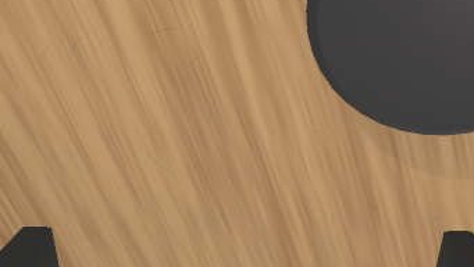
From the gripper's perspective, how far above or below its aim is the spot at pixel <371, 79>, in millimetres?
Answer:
up 20 millimetres
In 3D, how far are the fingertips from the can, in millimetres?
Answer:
93 millimetres
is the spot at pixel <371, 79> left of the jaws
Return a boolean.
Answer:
false
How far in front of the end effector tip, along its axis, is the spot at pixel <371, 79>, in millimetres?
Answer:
58 millimetres
